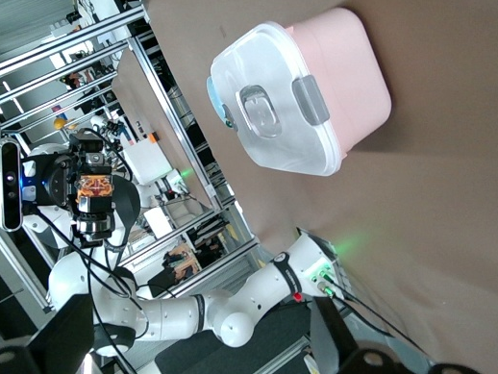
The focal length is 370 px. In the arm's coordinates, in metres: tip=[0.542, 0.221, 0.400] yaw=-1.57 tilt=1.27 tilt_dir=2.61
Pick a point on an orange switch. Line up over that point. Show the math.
Orange switch: at (94, 189)
Where the gripper would land: right of the image
Gap right in the image ≈ -0.235 m
Gap up in the image ≈ -0.259 m
Image right, in the arm's axes = (cos(yaw), sin(yaw)) = (cos(-1.57), sin(-1.57)) = (0.001, -1.000)
Image up, in the arm's axes = (-sin(yaw), cos(yaw)) = (1.000, 0.001)
Move = gap right × image right + gap up × image up = -0.235 × (0.001, -1.000) + (-0.259) × (1.000, 0.001) = (-0.259, 0.235) m
New position = tip + move = (0.542, 0.221) + (-0.259, 0.235) = (0.283, 0.456) m
Distance to move = √((-0.259)² + 0.235²) = 0.350 m
Lined up already (within 0.02 m)? 0.350 ≥ 0.02, so no
